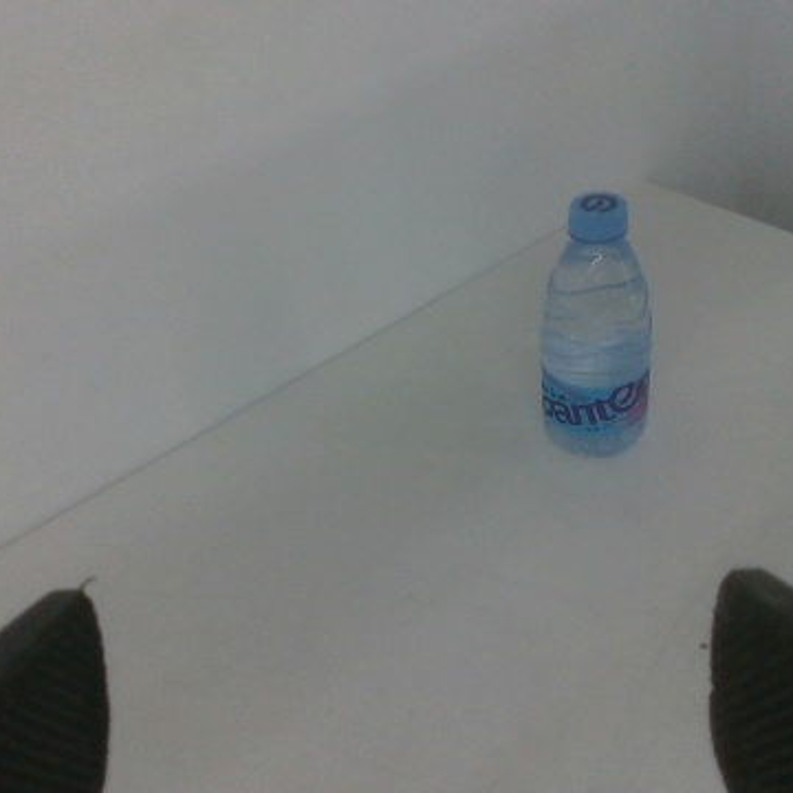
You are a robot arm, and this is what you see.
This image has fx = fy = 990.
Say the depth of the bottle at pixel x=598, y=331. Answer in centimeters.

55.2 cm

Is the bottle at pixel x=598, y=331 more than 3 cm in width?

Yes

